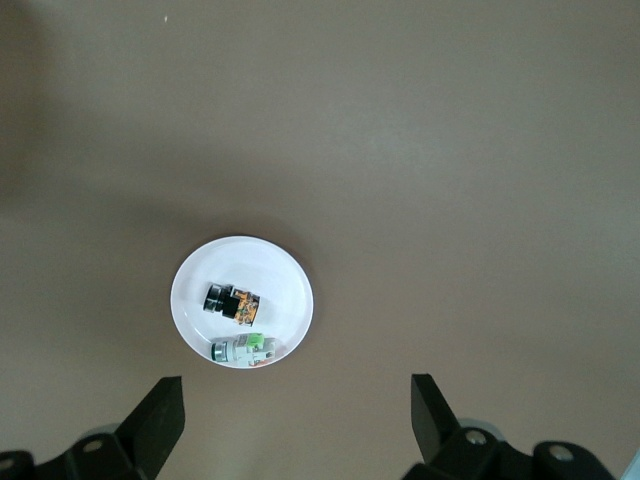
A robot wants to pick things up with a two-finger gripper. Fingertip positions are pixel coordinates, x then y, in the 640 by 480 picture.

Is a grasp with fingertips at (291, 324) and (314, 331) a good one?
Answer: Yes

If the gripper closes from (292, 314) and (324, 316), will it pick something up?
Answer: Yes

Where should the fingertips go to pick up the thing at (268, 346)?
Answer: [[236, 324], [237, 373]]

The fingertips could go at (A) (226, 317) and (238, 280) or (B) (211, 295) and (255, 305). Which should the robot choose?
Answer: A

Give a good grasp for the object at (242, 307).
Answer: [[203, 287], [264, 310]]

